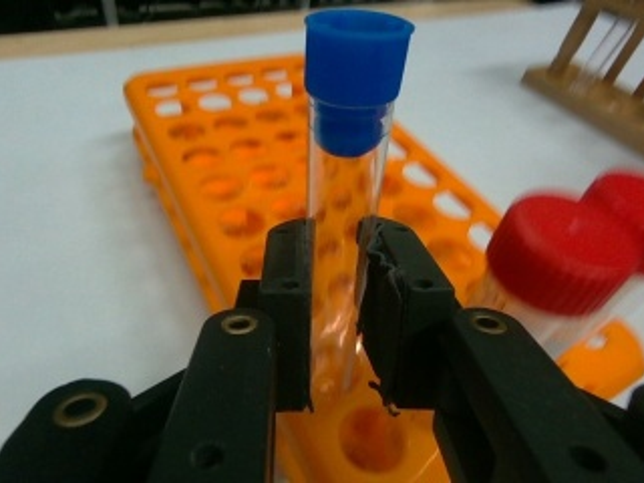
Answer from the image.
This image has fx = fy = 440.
Operator: How far does the surface at x=445, y=133 lie from the point of view of this shot?
Robot: 33.3 centimetres
Operator: What's the 3D distance the blue cap seen at x=351, y=119 to the surface at x=461, y=125?
Robot: 31.0 centimetres
Operator: Which is closest to the camera between the blue cap seen at x=351, y=119 and the orange tube rack seen at x=212, y=172?
Robot: the blue cap
Operator: What distance separates the surface at x=87, y=278 from the camera?
Robot: 19.5 centimetres
Operator: From this vantage point, how far off is the surface at x=35, y=73?
Robot: 31.2 centimetres
Operator: Along the viewing direction, how far away is the surface at x=379, y=347?
Robot: 8.5 centimetres
